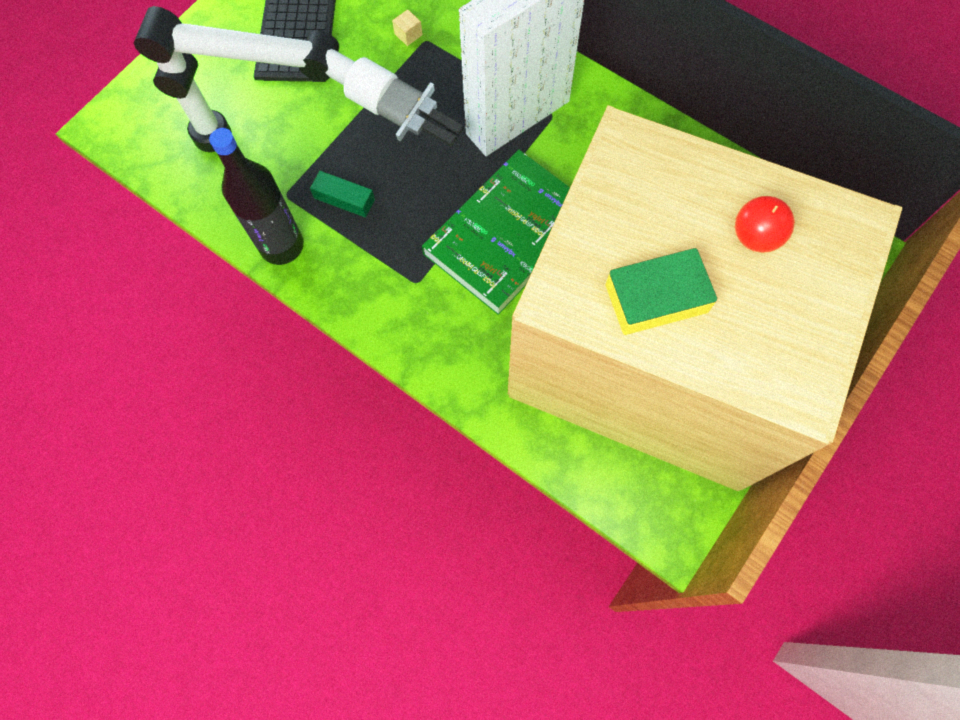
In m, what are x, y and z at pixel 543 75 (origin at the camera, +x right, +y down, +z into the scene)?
(0.102, -0.459, 1.243)

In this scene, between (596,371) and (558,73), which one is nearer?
(596,371)

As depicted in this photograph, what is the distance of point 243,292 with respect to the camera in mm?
2049

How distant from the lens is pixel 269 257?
1255 mm

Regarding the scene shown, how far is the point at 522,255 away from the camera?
124.1 cm

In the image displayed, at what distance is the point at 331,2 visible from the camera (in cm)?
143.5

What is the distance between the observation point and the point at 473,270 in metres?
1.234

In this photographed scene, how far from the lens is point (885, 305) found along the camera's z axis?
3.601 ft

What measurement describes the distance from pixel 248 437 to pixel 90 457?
15.45 inches

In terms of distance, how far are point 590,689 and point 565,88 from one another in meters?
1.273

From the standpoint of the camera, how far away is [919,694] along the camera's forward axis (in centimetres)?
119.0

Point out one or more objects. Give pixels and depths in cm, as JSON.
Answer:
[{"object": "bottle", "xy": [257, 202], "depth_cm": 110.1}]

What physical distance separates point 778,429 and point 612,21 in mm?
935

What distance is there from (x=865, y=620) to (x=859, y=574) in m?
0.101

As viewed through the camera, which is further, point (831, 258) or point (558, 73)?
point (558, 73)

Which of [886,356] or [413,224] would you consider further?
[413,224]

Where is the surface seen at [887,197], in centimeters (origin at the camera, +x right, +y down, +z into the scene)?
(72.8, -29.0, 137.6)

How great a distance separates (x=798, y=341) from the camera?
0.877 metres
